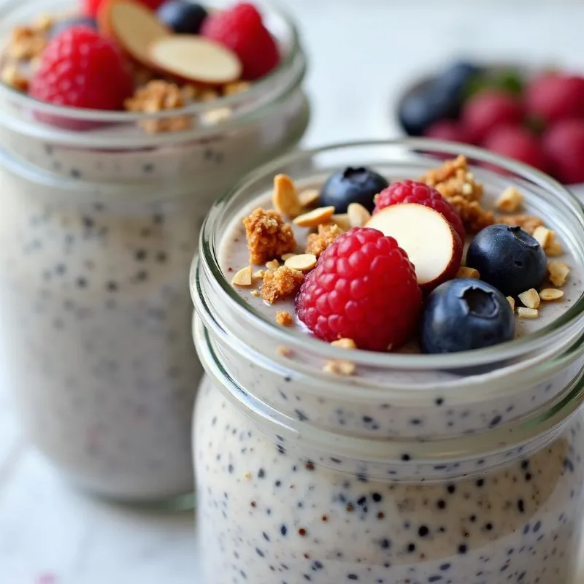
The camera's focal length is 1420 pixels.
Q1. The granola crumb at x=159, y=103: how wide? In centimetres, please.
A1. The granola crumb at x=159, y=103 is roughly 1.4cm across.

Q2. Which of these two is further from the camera: the blueberry at x=466, y=317, the granola crumb at x=159, y=103?
A2. Of the blueberry at x=466, y=317 and the granola crumb at x=159, y=103, the more remote from the camera is the granola crumb.

Q3. How much is the width of the red raspberry at x=361, y=293? In centimetres, please.
A3. Edge to edge, the red raspberry at x=361, y=293 spans 2.0cm.

Q4. Report the depth value at the granola cluster at x=460, y=193. In centimetres, please.
A4. The z-distance from the camera to the granola cluster at x=460, y=193 is 27.3cm.

Q5. How far away from the viewer does the red raspberry at x=361, y=293 sit? In centimetres, please.
A5. The scene depth at the red raspberry at x=361, y=293 is 23.8cm.

Q6. Give your best guess for how wide the blueberry at x=466, y=317 is. In centimetres, please.
A6. Width-wise, the blueberry at x=466, y=317 comes in at 1.5cm.

